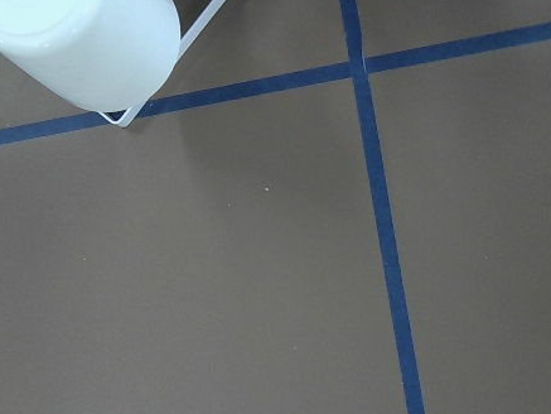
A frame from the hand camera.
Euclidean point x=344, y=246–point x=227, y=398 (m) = 0.120
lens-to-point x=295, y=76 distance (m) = 0.363
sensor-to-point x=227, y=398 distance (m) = 0.365
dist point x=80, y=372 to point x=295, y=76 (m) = 0.234
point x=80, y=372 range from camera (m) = 0.374
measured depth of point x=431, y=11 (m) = 0.357
